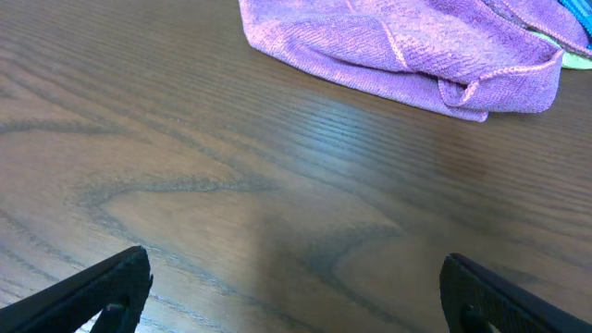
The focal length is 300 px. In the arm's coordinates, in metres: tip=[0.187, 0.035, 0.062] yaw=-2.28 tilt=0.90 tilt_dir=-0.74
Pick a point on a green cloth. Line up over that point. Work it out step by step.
Green cloth: pixel (574, 61)
Going straight down, the gripper lands at: (288, 292)
Offset right in the picture ~ 0.226 m
Offset up in the picture ~ 0.170 m
Picture right, in the arm's axes = (cos(yaw), sin(yaw)) = (cos(-2.28), sin(-2.28)) = (-0.651, -0.759)
Picture up, in the arm's axes = (-sin(yaw), cos(yaw)) = (0.759, -0.651)
Move = offset right * picture right + offset up * picture up = 0.226 * (-0.651, -0.759) + 0.170 * (0.759, -0.651) = (-0.018, -0.282) m
Target = tip + move = (0.187, 0.035) + (-0.018, -0.282) = (0.169, -0.247) m
Distance to move = sqrt((-0.018)**2 + (-0.282)**2) = 0.283 m
Lined up before the move (within 0.02 m)? 0.283 >= 0.02, so no
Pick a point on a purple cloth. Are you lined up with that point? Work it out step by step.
Purple cloth: pixel (445, 55)
Going straight down, the gripper lands at: (288, 292)
Offset right in the picture ~ 0.098 m
Offset up in the picture ~ 0.137 m
Picture right, in the arm's axes = (cos(yaw), sin(yaw)) = (cos(-2.28), sin(-2.28)) = (-0.651, -0.759)
Picture up, in the arm's axes = (-sin(yaw), cos(yaw)) = (0.759, -0.651)
Move = offset right * picture right + offset up * picture up = 0.098 * (-0.651, -0.759) + 0.137 * (0.759, -0.651) = (0.040, -0.164) m
Target = tip + move = (0.187, 0.035) + (0.040, -0.164) = (0.227, -0.129) m
Distance to move = sqrt(0.040**2 + (-0.164)**2) = 0.169 m
Lined up (within 0.02 m)? 0.169 >= 0.02, so no
